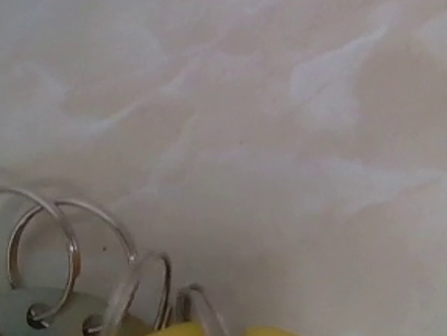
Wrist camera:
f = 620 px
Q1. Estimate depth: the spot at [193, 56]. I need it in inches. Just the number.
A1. 4.3

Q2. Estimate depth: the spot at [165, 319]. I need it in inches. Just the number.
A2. 4.1

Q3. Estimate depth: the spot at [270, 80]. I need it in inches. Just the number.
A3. 4.3

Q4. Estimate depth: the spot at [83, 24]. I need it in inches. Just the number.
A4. 4.4

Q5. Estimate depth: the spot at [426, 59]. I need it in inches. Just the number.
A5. 4.4

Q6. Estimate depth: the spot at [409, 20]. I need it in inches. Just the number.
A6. 4.5

